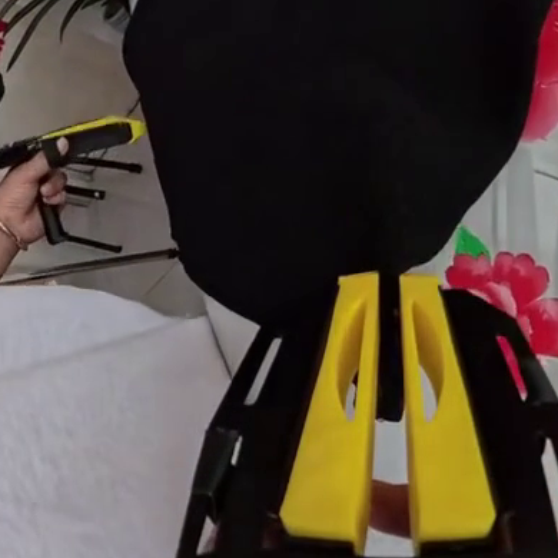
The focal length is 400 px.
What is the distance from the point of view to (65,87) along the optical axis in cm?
176.7

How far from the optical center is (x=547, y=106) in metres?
0.17

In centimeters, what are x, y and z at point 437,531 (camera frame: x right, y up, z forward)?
(2.3, -4.0, 5.3)

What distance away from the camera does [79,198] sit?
2.25 metres

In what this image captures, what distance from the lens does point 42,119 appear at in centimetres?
186.3

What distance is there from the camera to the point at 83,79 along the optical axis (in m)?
1.77

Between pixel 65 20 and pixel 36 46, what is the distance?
31.8 cm

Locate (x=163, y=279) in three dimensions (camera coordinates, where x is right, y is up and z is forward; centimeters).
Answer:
(-51.4, -0.3, 177.2)

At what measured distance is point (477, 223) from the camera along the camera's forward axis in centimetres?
19.8

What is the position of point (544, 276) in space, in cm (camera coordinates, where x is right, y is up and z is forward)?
(13.4, 0.1, 17.3)

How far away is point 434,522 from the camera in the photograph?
0.05 metres

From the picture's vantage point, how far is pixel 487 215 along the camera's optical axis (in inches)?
7.66

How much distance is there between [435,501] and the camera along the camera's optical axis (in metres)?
0.06

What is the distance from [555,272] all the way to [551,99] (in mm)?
99
